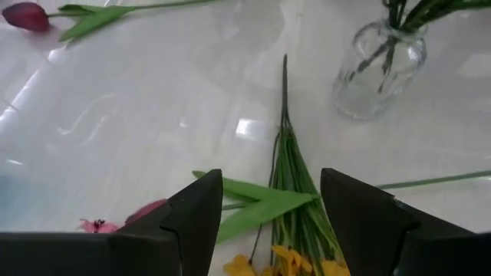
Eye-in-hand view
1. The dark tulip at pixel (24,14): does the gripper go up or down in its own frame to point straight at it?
The gripper should go up.
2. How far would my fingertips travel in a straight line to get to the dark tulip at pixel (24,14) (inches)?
15.8 inches, roughly.
